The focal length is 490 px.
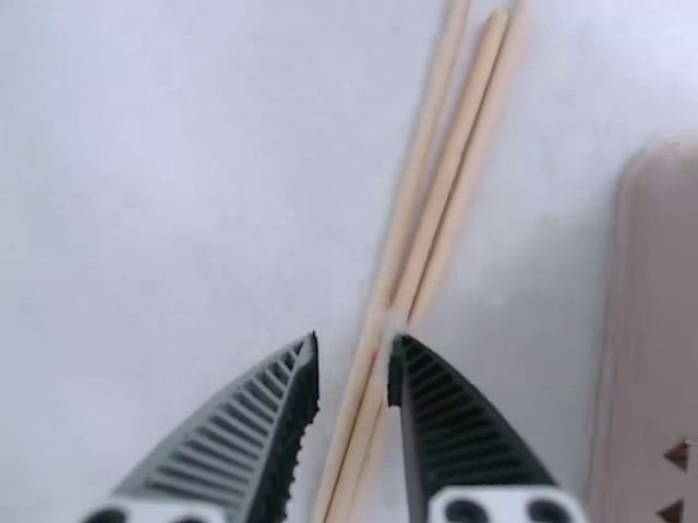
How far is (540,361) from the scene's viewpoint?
156mm

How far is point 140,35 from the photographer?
155 millimetres

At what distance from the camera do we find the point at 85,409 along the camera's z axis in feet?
0.531

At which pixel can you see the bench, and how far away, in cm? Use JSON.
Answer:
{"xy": [165, 163], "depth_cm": 15.8}

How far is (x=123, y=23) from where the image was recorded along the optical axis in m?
0.155

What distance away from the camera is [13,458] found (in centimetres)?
16.3

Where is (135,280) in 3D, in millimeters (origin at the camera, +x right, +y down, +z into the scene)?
(-69, 6, 160)

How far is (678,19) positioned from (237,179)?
0.146 metres

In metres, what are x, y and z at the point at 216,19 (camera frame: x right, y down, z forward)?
(-0.042, -0.076, 0.154)

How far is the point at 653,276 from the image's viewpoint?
0.139 metres

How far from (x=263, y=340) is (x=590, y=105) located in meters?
0.126

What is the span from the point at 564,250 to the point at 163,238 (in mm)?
128

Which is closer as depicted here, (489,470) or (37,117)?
(489,470)

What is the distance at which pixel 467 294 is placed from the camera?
15.6 cm

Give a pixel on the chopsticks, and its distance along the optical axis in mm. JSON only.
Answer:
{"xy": [436, 208], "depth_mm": 155}

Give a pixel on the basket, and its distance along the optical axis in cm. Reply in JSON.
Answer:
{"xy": [654, 328], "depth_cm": 13.6}

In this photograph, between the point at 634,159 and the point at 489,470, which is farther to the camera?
the point at 634,159

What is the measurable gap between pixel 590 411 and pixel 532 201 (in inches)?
2.73

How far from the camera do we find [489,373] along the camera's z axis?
6.17 inches
